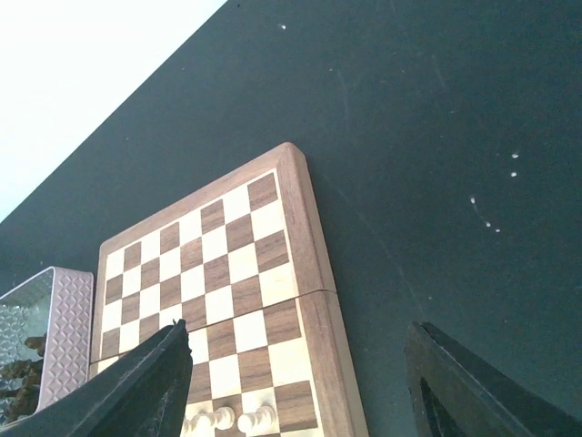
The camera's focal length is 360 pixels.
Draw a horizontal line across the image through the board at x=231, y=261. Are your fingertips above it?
no

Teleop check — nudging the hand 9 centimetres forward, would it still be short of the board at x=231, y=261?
yes

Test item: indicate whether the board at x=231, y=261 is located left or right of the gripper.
left

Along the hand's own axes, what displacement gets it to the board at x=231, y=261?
left 5.6 centimetres; down 10.2 centimetres; forward 19.8 centimetres

